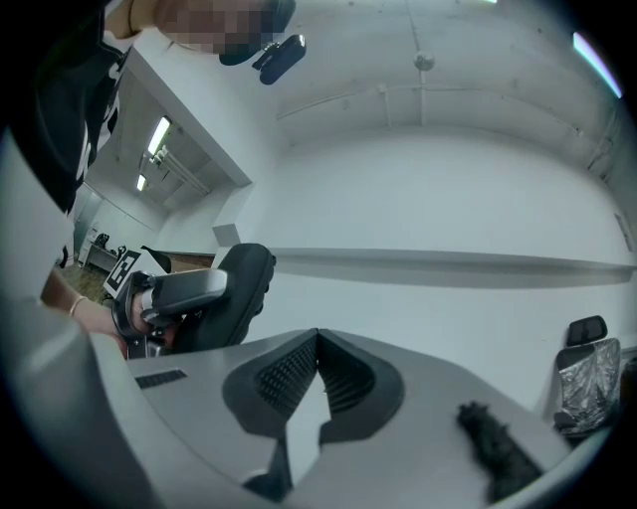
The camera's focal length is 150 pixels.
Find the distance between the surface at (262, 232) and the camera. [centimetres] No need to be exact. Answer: 122 centimetres.
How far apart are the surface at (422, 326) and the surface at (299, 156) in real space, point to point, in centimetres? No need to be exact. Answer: 204 centimetres.
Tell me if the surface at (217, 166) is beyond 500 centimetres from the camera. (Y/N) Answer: N.
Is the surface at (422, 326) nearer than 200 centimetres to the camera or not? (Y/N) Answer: Y.
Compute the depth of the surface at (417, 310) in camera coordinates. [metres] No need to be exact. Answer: 0.72 metres.
